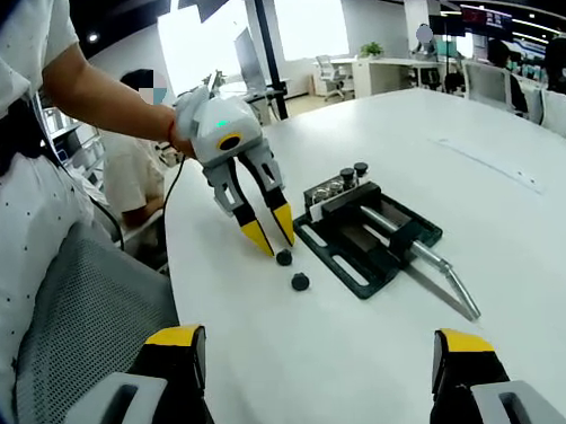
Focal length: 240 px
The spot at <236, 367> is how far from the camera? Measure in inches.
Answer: ~7.5 in
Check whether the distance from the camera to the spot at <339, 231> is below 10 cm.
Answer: No
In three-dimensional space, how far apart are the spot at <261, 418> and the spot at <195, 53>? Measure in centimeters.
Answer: ~475.2 cm
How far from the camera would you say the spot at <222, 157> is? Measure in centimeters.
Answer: ~27.4 cm
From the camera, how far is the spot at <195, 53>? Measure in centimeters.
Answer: ~343.7 cm
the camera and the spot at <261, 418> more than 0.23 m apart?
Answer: No
